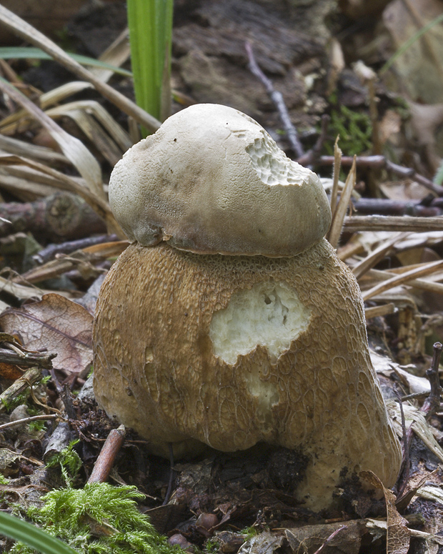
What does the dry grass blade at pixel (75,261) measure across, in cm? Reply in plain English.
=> The dry grass blade at pixel (75,261) has a width of 0.7cm.
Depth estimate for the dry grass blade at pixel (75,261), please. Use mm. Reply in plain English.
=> From the lens, the dry grass blade at pixel (75,261) is about 273mm away.
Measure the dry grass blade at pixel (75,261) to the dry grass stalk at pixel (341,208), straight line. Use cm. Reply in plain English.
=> The dry grass stalk at pixel (341,208) lies at a distance from the dry grass blade at pixel (75,261) of about 9.1cm.
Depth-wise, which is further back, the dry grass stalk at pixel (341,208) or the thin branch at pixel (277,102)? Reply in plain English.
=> Of the dry grass stalk at pixel (341,208) and the thin branch at pixel (277,102), the one farther from the camera is the thin branch.
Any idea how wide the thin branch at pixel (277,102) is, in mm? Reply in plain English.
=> The thin branch at pixel (277,102) has a width of 4mm.
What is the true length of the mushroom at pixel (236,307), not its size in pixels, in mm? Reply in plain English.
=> Taking its longest dimension, the mushroom at pixel (236,307) measures about 103mm.
